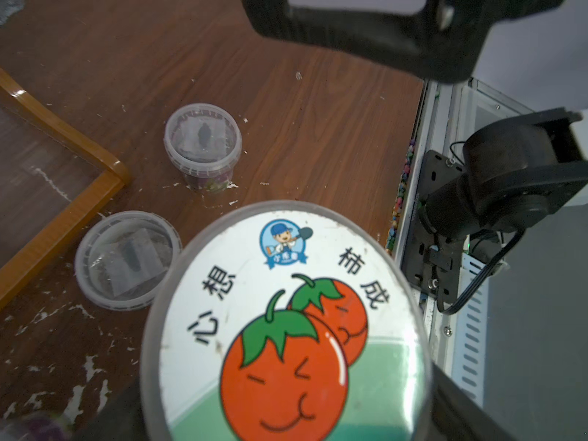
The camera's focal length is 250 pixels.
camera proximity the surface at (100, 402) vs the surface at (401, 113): the surface at (100, 402)
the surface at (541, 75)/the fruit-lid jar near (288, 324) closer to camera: the fruit-lid jar near (288, 324)
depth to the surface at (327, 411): 64 mm
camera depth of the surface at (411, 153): 375 mm
